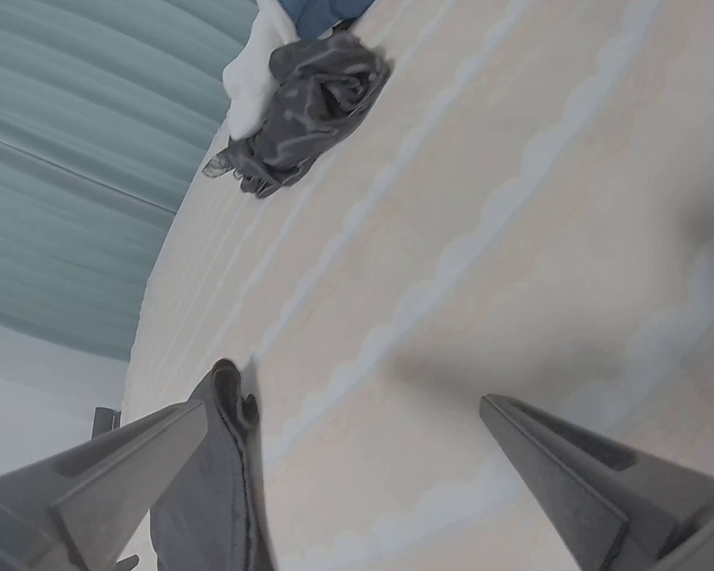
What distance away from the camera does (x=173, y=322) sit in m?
0.534

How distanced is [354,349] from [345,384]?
0.019 metres

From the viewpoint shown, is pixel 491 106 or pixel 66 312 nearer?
pixel 491 106

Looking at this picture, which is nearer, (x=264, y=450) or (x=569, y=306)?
(x=569, y=306)

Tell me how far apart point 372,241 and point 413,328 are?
5.9 centimetres

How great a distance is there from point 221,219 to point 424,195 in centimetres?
41.2

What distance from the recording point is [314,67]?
201 mm

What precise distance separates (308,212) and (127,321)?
2.453 metres

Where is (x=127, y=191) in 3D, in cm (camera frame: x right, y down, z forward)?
(-128.0, -50.4, 134.5)

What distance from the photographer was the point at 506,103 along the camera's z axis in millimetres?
121

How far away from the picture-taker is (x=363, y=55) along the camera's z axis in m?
0.197

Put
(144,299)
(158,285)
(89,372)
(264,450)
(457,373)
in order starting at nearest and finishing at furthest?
(457,373) → (264,450) → (158,285) → (144,299) → (89,372)

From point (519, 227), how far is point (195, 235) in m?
0.673

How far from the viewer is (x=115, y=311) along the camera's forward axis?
1838 mm

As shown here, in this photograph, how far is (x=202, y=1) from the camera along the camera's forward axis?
882mm

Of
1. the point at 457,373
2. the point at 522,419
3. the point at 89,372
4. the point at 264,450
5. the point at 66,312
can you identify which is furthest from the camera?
the point at 89,372

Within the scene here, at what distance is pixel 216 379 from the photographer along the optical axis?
207 millimetres

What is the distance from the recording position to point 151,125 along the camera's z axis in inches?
46.34

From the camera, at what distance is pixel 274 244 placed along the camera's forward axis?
0.268 metres

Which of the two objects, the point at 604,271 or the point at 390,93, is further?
the point at 390,93

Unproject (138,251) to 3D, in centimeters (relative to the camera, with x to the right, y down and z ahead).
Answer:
(-138.3, -19.1, 162.0)

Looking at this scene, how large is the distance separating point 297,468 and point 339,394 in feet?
0.185

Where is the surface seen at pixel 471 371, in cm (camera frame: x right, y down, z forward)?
(4.3, 3.2, 10.7)
